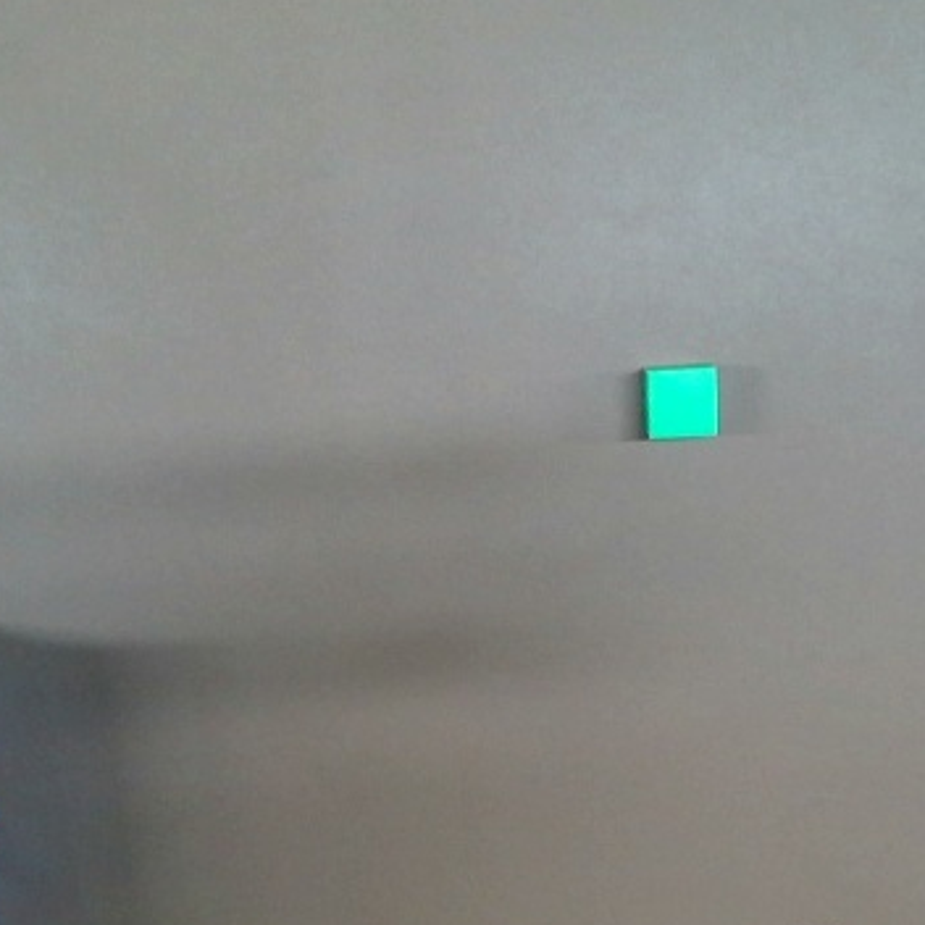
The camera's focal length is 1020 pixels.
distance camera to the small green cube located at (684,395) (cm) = 51.7
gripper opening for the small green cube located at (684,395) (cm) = 3.7
